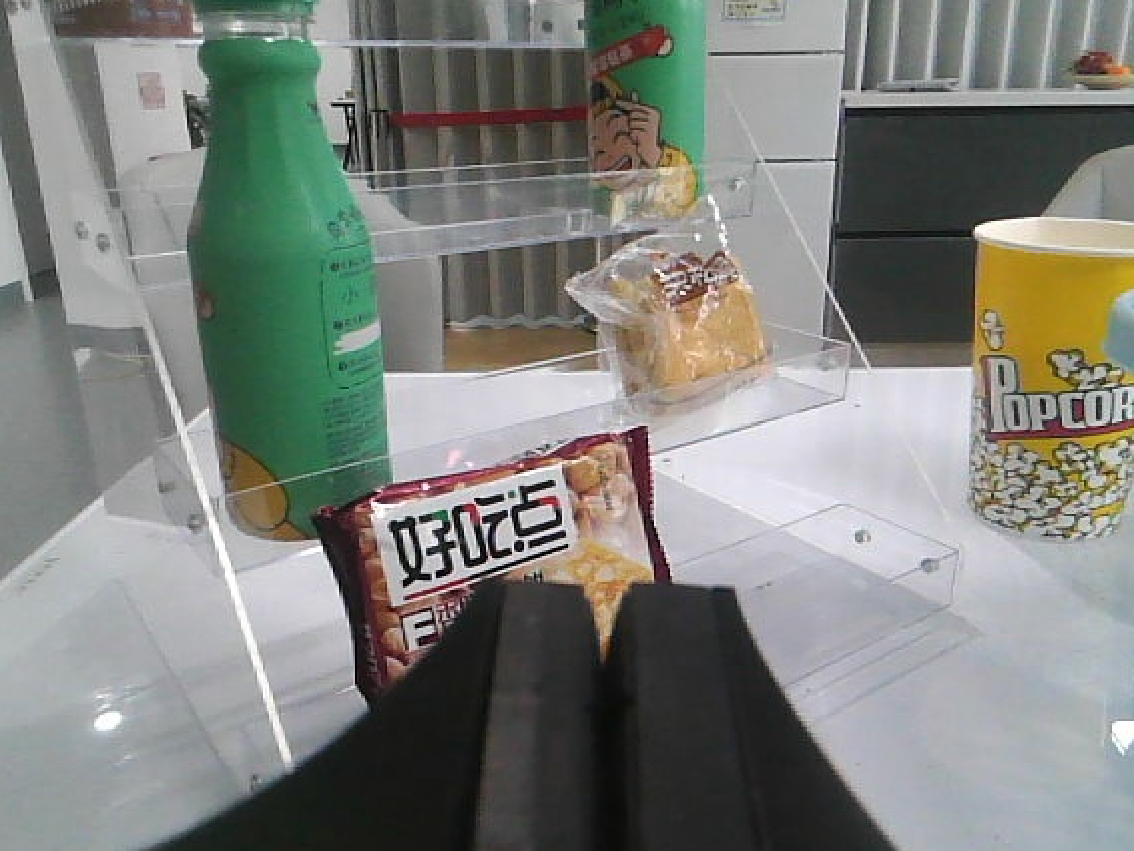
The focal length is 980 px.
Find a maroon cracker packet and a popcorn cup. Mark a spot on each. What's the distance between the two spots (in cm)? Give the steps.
Maroon cracker packet: at (496, 556), depth ≈ 36.7 cm
Popcorn cup: at (1072, 376), depth ≈ 54.6 cm
Offset in the image plane ≈ 30.8 cm
Depth offset = 54.6 − 36.7 = 17.9 cm
Straight-line distance = √(offset in the image plane² + depth offset²) = √(30.8² + 17.9²) = 35.6 cm
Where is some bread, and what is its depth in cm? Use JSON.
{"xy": [685, 324], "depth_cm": 48.0}
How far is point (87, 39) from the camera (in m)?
0.42
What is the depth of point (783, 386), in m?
0.52
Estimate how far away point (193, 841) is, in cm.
6.8
